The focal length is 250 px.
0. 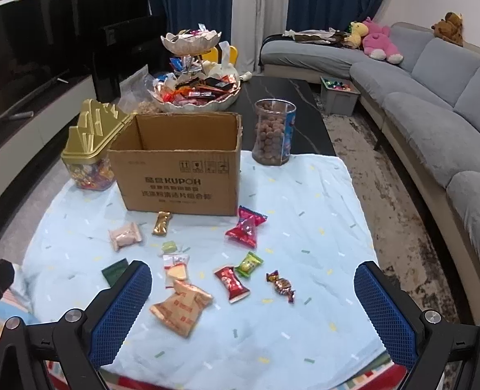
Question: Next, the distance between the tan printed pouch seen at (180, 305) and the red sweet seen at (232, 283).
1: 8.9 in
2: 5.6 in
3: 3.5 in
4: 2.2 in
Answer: 3

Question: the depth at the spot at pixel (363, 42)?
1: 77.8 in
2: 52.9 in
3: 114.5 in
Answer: 1

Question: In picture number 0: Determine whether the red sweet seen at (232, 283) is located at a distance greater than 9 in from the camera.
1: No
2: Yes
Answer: 2

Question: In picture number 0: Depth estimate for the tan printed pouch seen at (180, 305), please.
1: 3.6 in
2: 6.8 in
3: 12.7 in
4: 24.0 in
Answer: 3

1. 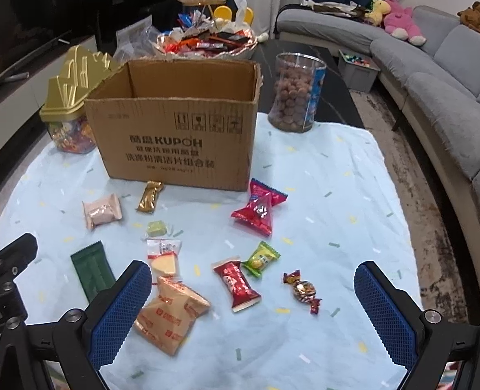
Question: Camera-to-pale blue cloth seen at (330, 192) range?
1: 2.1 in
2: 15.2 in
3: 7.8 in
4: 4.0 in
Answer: 2

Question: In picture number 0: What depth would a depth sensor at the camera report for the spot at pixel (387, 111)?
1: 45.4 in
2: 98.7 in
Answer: 1

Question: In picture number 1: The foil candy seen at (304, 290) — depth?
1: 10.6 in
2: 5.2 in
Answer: 1

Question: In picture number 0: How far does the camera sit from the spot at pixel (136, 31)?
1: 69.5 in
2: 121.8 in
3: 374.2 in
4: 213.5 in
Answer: 1

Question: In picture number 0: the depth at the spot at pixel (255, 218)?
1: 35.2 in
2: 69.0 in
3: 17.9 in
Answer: 3

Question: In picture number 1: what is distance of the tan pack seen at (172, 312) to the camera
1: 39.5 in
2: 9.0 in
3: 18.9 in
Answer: 2

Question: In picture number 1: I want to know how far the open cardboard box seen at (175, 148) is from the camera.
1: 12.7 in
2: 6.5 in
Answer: 1

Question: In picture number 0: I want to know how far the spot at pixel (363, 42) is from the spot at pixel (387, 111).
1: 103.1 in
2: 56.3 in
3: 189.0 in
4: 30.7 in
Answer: 2

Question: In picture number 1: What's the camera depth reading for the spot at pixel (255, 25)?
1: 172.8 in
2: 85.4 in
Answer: 2

